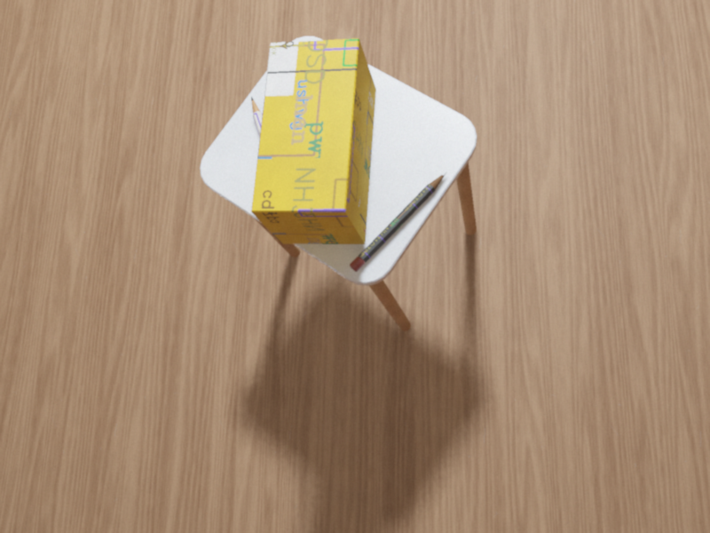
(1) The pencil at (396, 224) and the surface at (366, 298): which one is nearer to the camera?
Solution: The pencil at (396, 224)
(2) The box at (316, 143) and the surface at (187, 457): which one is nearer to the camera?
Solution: The box at (316, 143)
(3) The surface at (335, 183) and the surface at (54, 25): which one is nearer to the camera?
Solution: The surface at (335, 183)
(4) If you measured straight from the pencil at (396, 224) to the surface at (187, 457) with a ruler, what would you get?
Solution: 15.2 inches
